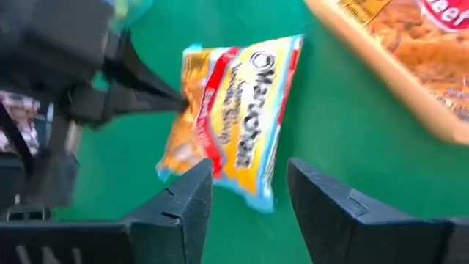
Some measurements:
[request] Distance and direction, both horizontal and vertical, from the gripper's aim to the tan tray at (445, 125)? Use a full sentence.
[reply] The gripper is lined up with the tan tray at (445, 125) once it moves 11.9 centimetres to the right and 0.9 centimetres up.
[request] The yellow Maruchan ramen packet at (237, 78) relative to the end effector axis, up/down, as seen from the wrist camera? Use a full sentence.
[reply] In the tool frame, the yellow Maruchan ramen packet at (237, 78)'s up/down displacement from the approach line is 2.9 centimetres up.
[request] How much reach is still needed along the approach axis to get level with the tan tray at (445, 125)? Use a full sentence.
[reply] The remaining forward travel before the fingers are even with the tan tray at (445, 125) is 4.2 centimetres.
